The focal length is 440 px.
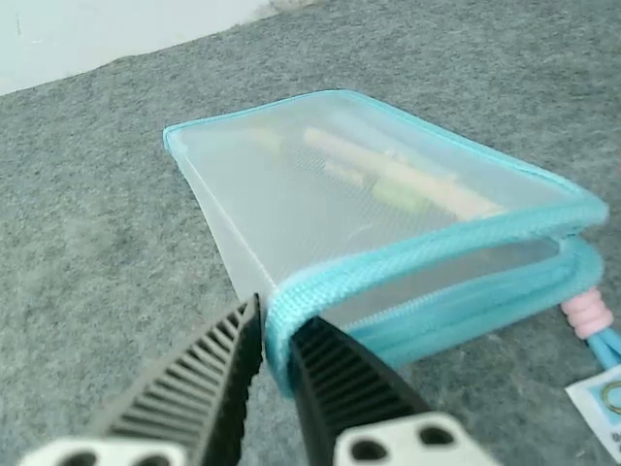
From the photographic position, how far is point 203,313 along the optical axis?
0.20 m

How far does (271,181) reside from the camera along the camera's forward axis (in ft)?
0.65

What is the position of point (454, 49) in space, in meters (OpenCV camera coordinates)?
(0.091, -0.117, 0.277)

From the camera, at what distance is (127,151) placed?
277 millimetres

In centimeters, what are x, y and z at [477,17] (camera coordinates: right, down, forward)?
(11.1, -14.3, 29.0)

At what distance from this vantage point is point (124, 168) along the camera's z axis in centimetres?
26.8

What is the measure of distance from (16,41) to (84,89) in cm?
5.9

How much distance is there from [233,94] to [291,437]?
0.22 m

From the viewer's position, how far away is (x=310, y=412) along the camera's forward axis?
0.287 ft

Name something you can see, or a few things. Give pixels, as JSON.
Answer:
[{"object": "pouch", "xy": [388, 223]}]

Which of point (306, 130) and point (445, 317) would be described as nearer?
point (445, 317)

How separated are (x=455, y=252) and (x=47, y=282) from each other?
210mm

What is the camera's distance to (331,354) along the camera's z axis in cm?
10.2

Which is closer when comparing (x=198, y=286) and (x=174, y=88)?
(x=198, y=286)

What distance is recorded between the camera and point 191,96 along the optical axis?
299mm

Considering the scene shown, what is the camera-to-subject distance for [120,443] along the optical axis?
72 mm

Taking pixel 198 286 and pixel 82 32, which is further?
pixel 82 32

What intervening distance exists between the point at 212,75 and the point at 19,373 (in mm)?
216
